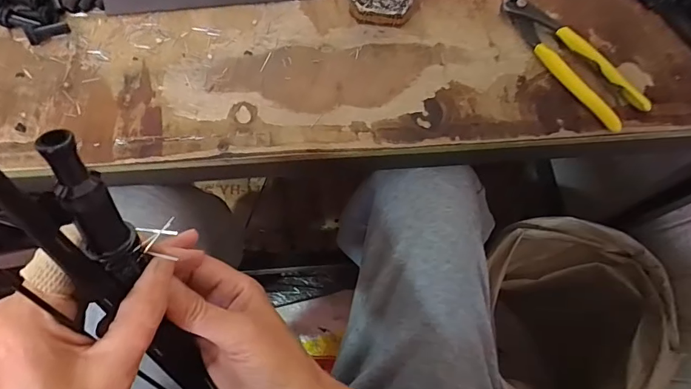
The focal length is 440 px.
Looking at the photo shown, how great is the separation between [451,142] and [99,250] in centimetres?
29.6

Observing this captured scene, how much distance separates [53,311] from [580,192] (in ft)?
2.855

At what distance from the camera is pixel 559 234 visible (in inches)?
26.87

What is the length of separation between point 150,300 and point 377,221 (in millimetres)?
285

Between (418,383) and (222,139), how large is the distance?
28.8cm

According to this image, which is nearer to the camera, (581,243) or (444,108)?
(444,108)

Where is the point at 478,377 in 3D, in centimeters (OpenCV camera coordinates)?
(12.6, 17.3, 41.7)

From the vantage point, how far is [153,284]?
216 millimetres

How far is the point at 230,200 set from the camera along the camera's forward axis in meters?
1.089

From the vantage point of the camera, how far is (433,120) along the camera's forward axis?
402mm

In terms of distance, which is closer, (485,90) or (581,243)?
(485,90)

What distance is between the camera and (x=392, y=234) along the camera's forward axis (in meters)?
0.437

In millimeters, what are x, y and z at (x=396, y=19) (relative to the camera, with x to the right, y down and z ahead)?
(49, -168, 423)

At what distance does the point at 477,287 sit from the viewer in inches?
16.51

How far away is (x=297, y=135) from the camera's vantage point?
0.392m

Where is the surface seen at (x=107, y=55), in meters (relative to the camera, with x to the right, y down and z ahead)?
(-0.228, -0.133, 0.409)

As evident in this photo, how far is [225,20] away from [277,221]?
2.290 ft

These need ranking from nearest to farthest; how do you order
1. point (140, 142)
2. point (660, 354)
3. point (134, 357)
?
point (134, 357)
point (140, 142)
point (660, 354)

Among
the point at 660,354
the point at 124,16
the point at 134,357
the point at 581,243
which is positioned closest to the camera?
the point at 134,357

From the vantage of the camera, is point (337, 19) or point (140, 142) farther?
point (337, 19)

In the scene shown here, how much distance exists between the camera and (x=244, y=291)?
0.278 m

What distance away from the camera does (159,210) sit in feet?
1.340

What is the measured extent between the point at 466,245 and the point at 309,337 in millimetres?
677
